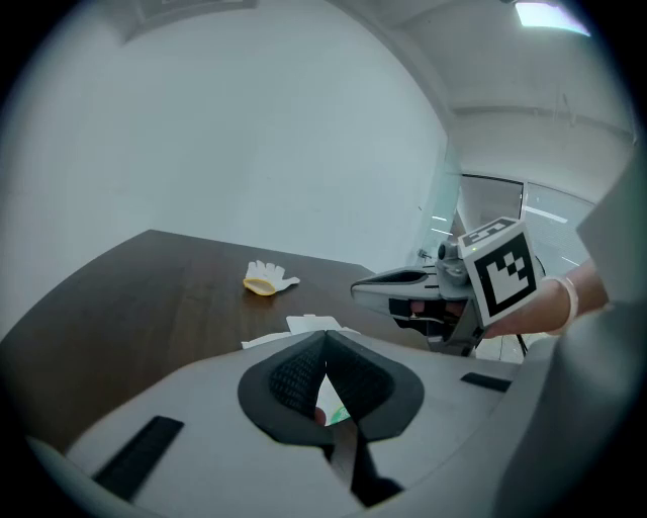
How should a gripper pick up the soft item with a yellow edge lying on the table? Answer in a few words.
Pinch it gently and lift
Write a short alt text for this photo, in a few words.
Gripper's view of a dark table by a white wall
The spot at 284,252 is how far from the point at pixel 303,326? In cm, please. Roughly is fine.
About 56 cm.
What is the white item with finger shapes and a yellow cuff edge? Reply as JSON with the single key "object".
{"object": "glove"}
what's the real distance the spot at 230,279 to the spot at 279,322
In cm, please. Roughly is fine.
About 19 cm.
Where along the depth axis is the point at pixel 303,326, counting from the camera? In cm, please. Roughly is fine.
About 30 cm.
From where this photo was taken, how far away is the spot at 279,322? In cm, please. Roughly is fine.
About 28 cm.
